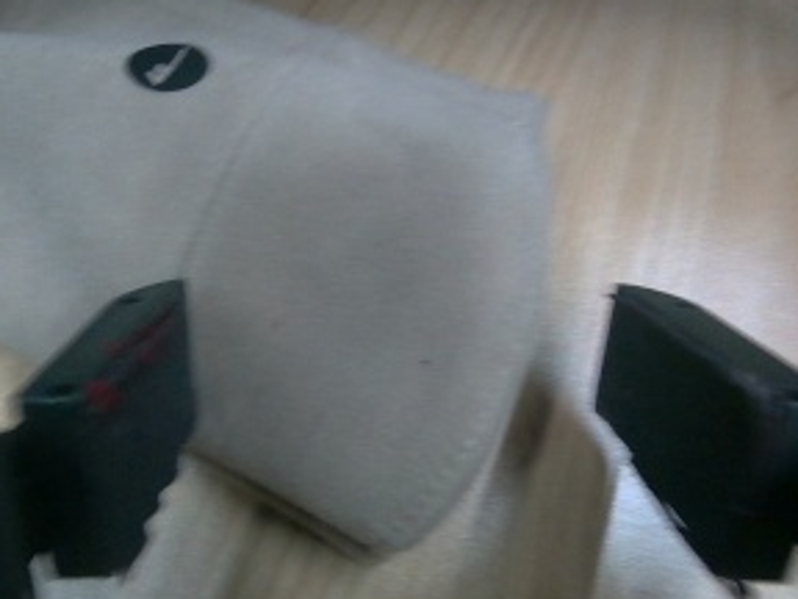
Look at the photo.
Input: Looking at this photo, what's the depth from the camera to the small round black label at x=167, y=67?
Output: 99 millimetres
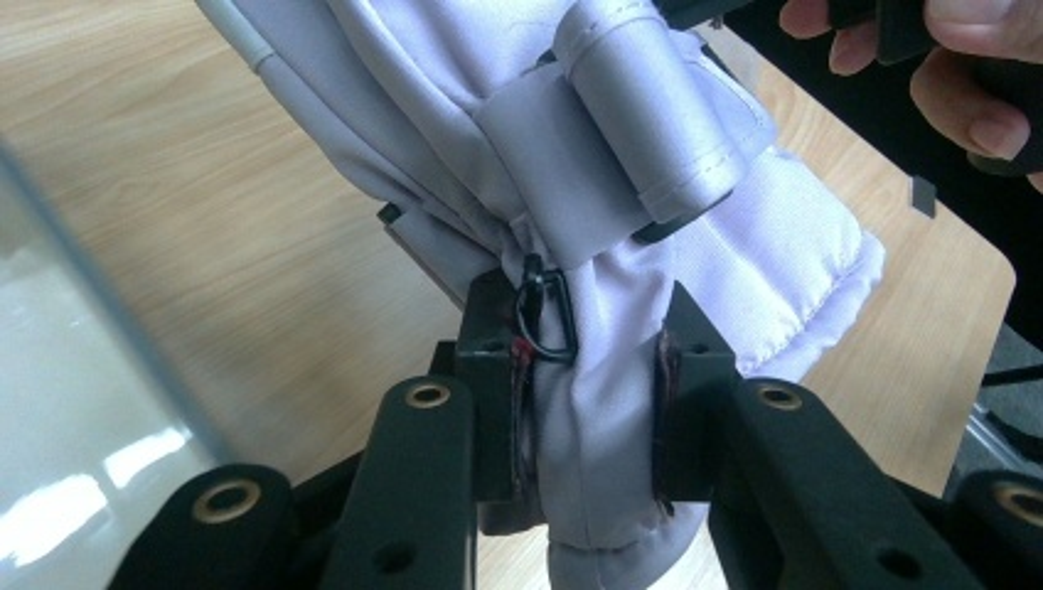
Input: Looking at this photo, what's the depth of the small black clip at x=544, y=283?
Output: 89 millimetres
